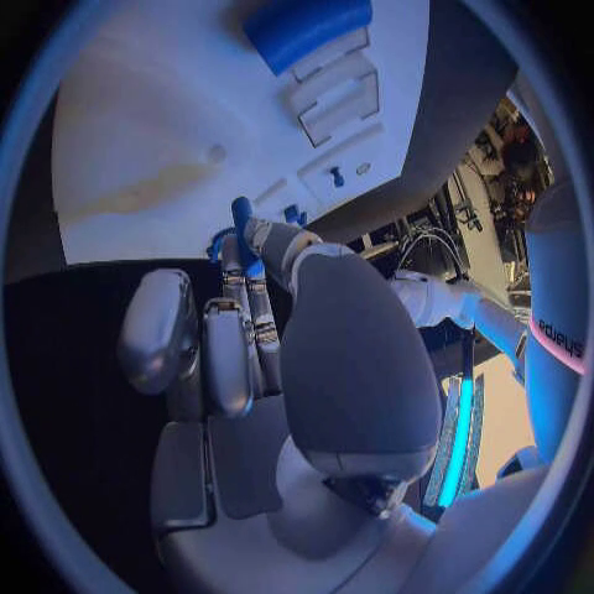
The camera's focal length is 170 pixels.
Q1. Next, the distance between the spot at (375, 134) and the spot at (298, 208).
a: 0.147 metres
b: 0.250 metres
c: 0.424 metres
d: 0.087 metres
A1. a

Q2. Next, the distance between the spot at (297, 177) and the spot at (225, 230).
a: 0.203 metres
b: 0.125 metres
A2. b

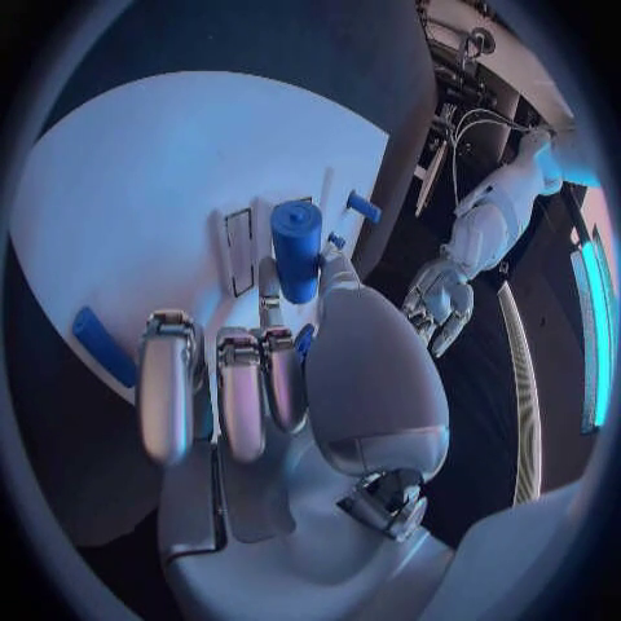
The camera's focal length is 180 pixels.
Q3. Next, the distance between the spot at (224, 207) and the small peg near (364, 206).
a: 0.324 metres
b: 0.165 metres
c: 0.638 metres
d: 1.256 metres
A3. b

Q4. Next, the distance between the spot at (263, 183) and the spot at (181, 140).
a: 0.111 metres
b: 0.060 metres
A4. b

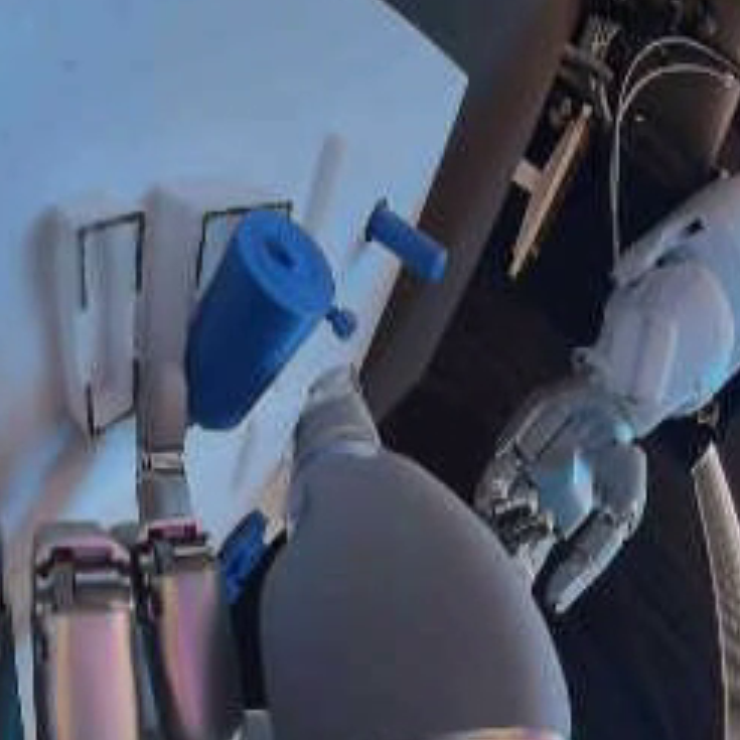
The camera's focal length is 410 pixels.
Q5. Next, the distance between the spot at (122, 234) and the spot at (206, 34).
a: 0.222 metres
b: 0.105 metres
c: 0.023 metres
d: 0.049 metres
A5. d

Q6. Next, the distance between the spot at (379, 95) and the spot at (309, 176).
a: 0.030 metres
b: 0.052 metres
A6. b

